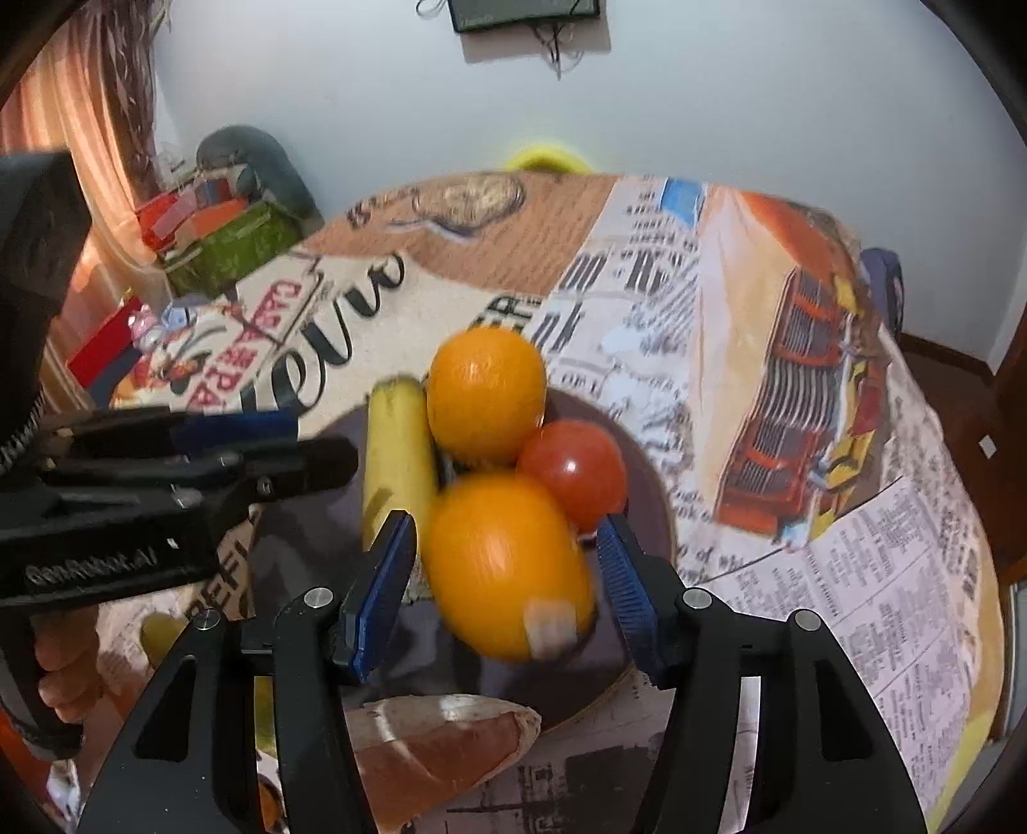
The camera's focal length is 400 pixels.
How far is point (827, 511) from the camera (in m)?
0.15
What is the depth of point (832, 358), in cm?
20.2
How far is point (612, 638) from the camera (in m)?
0.13
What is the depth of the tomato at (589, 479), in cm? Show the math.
Real size ≈ 4.7 cm
Endpoints: (542, 428), (620, 512)
Size in pixels = √((620 − 542)² + (512 − 428)²) = 115 px
Distance = focal length × real size ÷ size in pixels = 400 × 4.7 ÷ 115 = 16.3 cm
